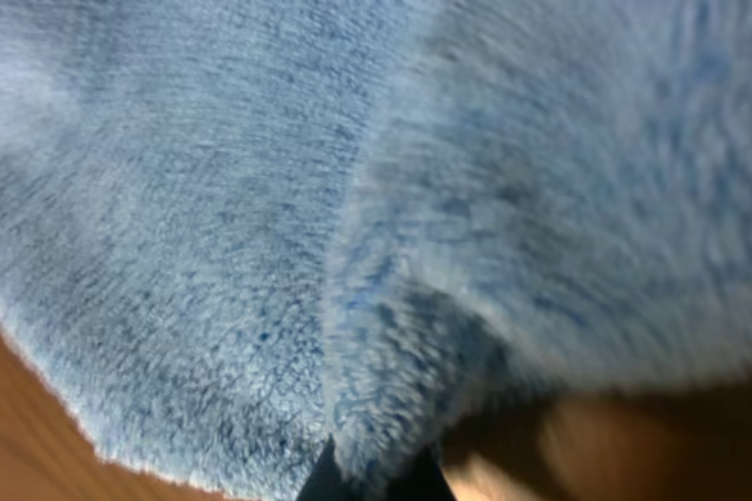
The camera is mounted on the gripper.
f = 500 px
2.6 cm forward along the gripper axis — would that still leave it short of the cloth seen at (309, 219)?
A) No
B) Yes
B)
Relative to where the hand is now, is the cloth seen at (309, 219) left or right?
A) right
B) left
B)
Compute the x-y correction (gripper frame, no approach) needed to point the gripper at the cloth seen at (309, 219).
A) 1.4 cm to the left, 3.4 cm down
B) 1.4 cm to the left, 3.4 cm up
B)
